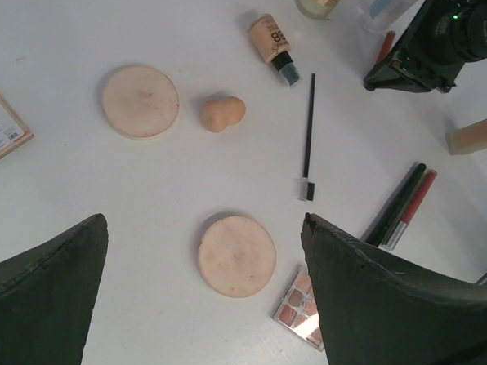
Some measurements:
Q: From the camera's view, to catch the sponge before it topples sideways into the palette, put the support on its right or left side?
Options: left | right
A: right
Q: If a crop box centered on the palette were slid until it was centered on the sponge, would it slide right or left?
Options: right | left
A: left
